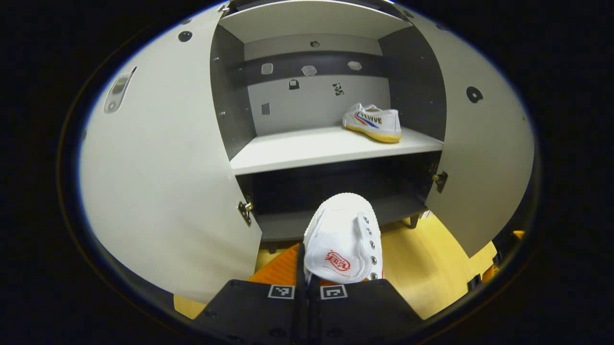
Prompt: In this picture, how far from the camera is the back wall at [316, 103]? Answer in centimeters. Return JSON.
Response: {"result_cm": 45.1}

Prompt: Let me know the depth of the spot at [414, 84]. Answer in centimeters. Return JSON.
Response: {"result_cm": 28.3}

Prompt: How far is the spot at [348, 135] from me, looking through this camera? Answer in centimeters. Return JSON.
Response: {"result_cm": 35.5}

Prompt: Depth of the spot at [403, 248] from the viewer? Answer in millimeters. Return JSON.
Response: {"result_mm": 340}

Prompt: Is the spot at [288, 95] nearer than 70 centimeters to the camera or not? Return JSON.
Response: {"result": true}

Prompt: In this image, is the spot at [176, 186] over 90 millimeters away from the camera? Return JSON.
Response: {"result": true}

